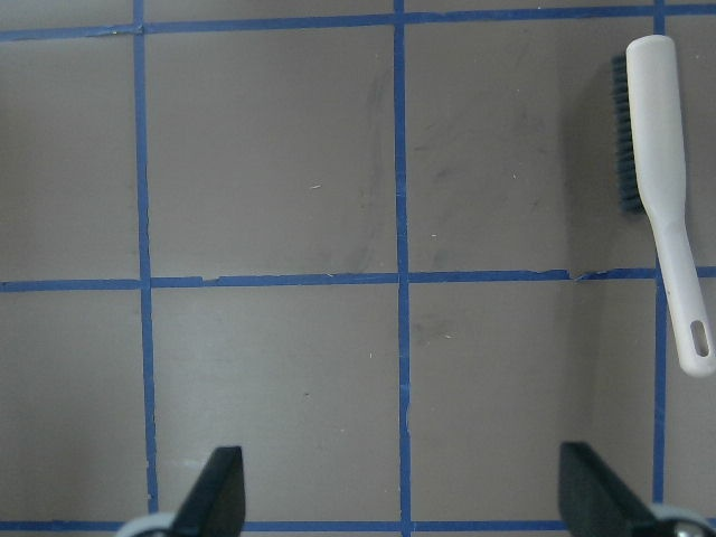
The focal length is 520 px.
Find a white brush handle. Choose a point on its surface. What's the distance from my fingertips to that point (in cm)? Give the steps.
Where the fingertips would meet: pixel (399, 457), depth ≈ 16.0 cm
White brush handle: pixel (655, 105), depth ≈ 41.5 cm
Ahead = object depth − fingertip depth = 41.5 − 16.0 = 25.5 cm
Right of the fingertips ≈ 22.4 cm
Down from the fingertips ≈ -19.0 cm
Total distance = √(ahead² + right² + down²) = √(25.5² + 22.4² + (-19.0)²) = 38.9 cm
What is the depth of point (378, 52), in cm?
47.3
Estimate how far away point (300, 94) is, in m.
0.48
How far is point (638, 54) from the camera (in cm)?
41.6
